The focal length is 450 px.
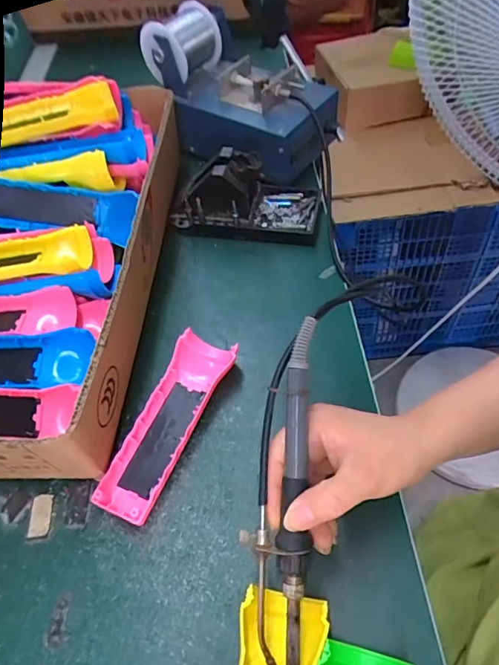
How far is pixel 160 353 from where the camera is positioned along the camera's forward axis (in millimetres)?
412

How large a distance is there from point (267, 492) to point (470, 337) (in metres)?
1.10

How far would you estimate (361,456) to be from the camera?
256 millimetres

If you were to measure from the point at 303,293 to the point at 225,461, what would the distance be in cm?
18.5

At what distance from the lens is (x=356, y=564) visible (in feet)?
0.96

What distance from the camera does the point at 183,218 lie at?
49.5cm

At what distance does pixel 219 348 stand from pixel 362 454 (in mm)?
184

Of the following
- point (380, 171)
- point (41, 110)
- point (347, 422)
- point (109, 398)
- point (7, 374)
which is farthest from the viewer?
point (380, 171)

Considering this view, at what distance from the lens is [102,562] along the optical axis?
0.31 metres

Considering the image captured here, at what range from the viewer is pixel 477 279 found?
3.265 feet

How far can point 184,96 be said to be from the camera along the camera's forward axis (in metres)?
0.54

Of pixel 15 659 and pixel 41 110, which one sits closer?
pixel 15 659

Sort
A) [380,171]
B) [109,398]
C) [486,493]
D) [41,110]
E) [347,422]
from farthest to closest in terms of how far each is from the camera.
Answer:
1. [380,171]
2. [41,110]
3. [486,493]
4. [109,398]
5. [347,422]

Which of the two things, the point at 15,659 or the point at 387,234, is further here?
the point at 387,234

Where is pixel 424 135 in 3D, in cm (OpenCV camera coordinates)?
(35.9, -40.3, 92.7)

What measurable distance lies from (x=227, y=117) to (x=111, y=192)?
0.17 m

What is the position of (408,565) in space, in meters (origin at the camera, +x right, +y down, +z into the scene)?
(0.104, 0.152, 0.287)

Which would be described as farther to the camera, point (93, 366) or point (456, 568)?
point (456, 568)

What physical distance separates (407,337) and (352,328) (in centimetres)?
83.9

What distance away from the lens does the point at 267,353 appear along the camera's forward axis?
404 mm

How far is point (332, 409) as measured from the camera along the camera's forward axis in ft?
0.90

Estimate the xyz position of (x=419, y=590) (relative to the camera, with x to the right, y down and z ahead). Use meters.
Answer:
(0.108, 0.164, 0.279)
